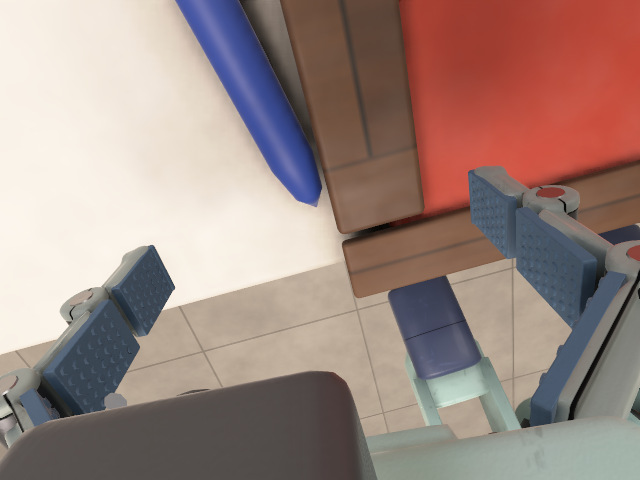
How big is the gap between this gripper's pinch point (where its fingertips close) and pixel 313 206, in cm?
5.6

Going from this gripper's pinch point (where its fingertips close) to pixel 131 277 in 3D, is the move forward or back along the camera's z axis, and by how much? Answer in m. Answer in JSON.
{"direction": "back", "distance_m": 0.020}

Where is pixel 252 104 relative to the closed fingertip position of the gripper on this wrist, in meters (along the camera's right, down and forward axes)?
(-0.027, -0.058, 0.003)

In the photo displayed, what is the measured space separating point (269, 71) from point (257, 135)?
0.029 metres

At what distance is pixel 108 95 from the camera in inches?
7.39

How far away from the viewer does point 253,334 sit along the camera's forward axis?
47.71 inches

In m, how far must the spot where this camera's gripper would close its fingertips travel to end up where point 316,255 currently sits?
0.070

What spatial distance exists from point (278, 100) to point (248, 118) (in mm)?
16

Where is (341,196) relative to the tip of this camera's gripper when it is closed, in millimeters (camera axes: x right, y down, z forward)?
(15, -20, 31)

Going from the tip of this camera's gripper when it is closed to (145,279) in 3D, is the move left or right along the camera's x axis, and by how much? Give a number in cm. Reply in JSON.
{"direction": "left", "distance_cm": 6.9}

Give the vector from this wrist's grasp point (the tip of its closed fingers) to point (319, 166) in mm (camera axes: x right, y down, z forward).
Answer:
(3, -38, 43)

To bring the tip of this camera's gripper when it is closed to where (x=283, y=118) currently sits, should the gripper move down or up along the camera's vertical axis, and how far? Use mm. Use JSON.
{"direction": "up", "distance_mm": 53}

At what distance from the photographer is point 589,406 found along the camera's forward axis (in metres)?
0.069

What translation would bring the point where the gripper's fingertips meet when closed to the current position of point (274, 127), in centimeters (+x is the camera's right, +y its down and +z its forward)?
(-1.7, -4.9, 0.9)

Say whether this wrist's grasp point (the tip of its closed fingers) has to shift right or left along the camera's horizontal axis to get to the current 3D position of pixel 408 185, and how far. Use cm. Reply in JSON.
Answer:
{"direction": "right", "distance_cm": 5.0}

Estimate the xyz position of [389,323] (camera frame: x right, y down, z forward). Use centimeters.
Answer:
(22.4, 26.9, 125.3)

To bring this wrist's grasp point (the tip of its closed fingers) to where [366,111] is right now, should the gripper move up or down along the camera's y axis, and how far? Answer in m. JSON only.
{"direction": "up", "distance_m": 0.058}

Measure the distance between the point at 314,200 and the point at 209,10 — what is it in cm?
9.7

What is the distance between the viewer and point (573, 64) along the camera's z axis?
0.194 m

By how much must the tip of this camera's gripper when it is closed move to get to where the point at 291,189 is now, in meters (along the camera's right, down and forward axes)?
(-0.011, -0.023, 0.029)
